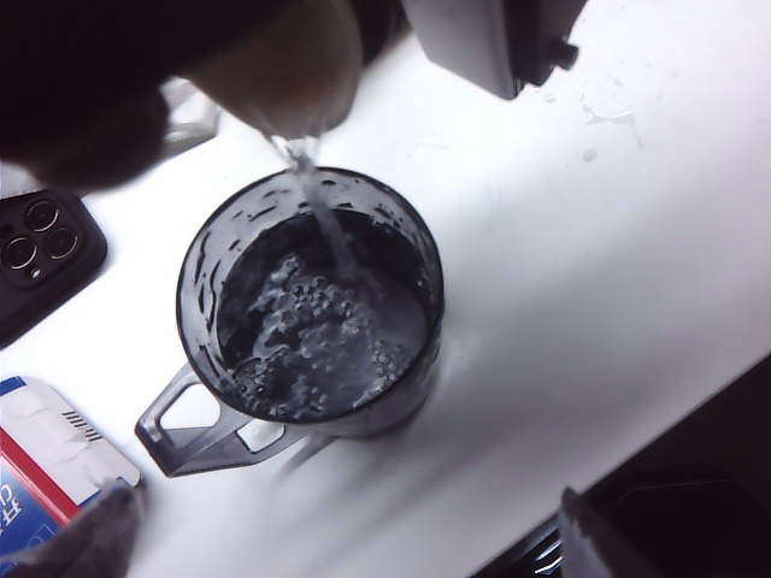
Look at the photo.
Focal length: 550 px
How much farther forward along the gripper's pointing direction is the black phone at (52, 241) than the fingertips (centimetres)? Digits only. 17.4
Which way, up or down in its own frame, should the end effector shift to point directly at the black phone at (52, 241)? down
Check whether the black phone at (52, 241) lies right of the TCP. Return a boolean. false
